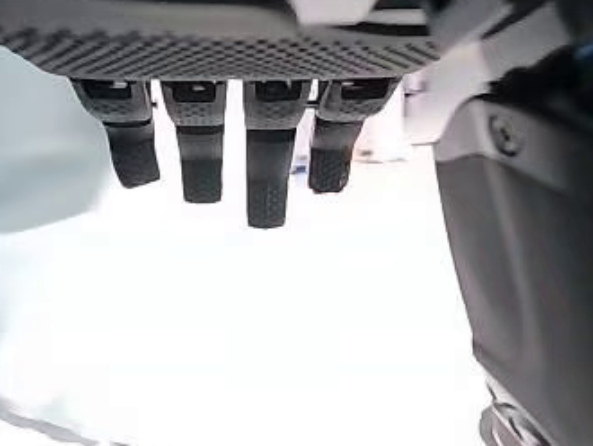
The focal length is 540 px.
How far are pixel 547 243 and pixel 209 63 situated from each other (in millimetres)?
54

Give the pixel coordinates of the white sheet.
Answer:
(243,407)

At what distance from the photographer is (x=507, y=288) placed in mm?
85

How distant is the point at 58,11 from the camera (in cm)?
6.5

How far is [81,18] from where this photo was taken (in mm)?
67

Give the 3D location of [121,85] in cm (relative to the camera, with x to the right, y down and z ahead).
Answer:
(-3.5, -2.7, 10.7)

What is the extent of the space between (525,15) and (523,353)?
0.166 ft

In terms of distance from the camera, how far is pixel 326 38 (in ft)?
0.257

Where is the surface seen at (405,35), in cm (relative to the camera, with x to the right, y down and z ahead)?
(1.4, -2.5, 7.8)

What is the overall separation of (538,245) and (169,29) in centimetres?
5.7

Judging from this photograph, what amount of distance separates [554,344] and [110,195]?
0.583 feet

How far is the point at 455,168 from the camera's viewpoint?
85mm

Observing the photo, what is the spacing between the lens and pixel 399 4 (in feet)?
0.234

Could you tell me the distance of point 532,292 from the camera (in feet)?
0.265

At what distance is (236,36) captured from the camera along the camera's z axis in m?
0.075
